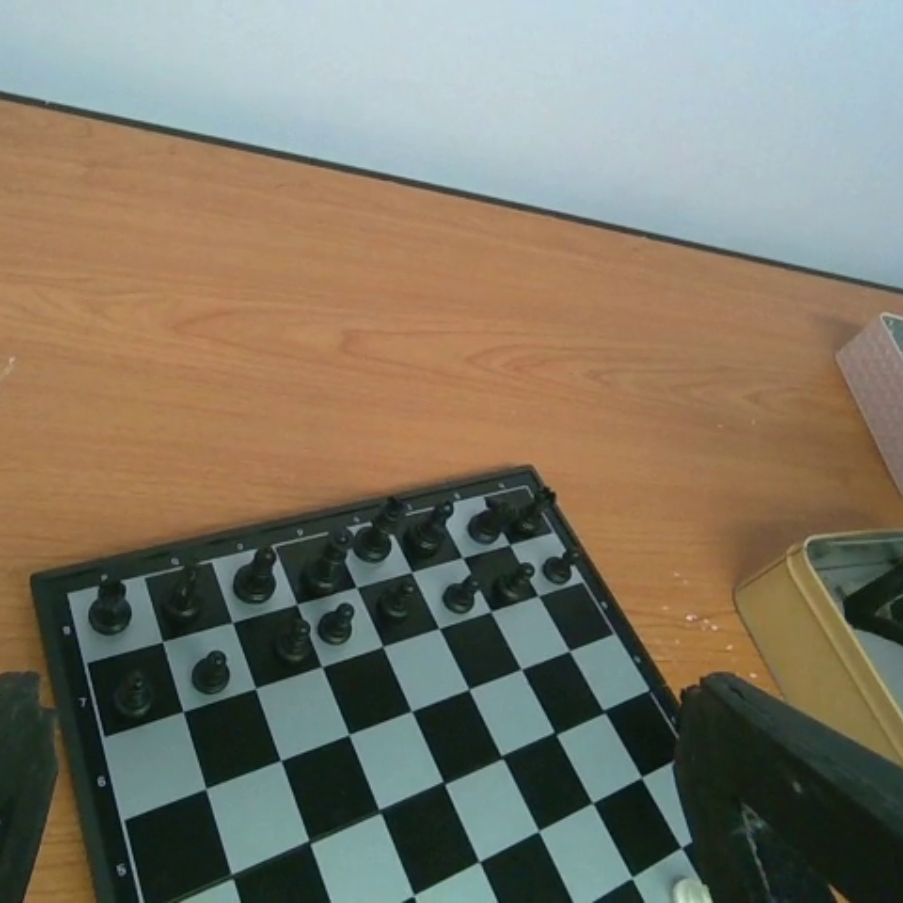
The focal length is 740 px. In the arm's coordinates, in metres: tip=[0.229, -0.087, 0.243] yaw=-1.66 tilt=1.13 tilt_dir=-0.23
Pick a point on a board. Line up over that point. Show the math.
Board: at (478, 753)
Spot straight below the gripper: below the image
Error right in the image: about 0.116 m
Error up in the image: about 0.068 m
Image right, in the arm's axes = (cos(yaw), sin(yaw)) = (cos(-1.66), sin(-1.66)) = (-0.089, -0.996)
Image up, in the arm's axes = (-sin(yaw), cos(yaw)) = (0.996, -0.089)
Move = error right * image right + error up * image up = 0.116 * (-0.089, -0.996) + 0.068 * (0.996, -0.089) = (0.057, -0.122) m
Target = tip + move = (0.229, -0.087) + (0.057, -0.122) = (0.286, -0.209) m
Length of the move = sqrt(0.057^2 + (-0.122)^2) = 0.135 m
Lined up before moving (within 0.02 m)? 0.135 >= 0.02, so no
